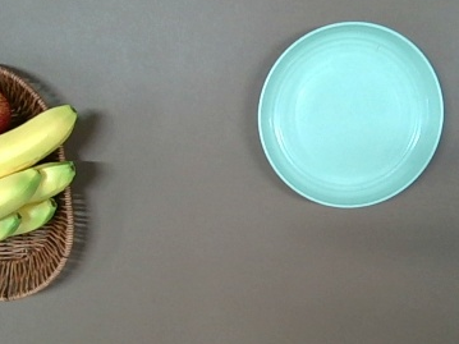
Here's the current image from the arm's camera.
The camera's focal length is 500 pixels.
The photo shows the pale mint plate near (350, 102), relative to the brown wicker basket near (10, 269), on the right.
For the brown wicker basket near (10, 269) versus the pale mint plate near (350, 102) in the camera frame, the vertical direction is down.
